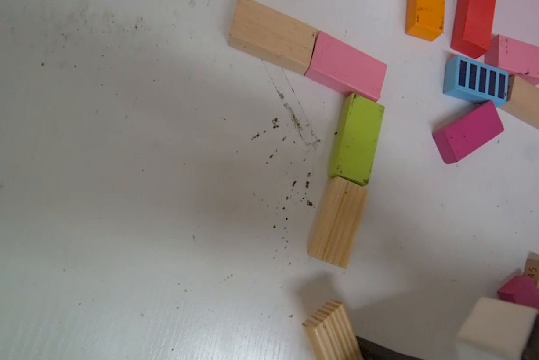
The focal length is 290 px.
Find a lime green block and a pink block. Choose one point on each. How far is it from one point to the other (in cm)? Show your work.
Lime green block: pixel (357, 137), depth ≈ 22.1 cm
Pink block: pixel (346, 64), depth ≈ 22.1 cm
Gap across the image ≈ 5.2 cm
Depth gap = 22.1 − 22.1 = 0.0 cm
Total distance = √(gap across the image² + depth gap²) = √(5.2² + 0.0²) = 5.2 cm
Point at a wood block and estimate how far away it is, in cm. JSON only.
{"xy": [338, 222], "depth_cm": 21.6}
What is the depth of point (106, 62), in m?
0.191
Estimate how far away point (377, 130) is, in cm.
22.5
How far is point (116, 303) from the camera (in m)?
0.189
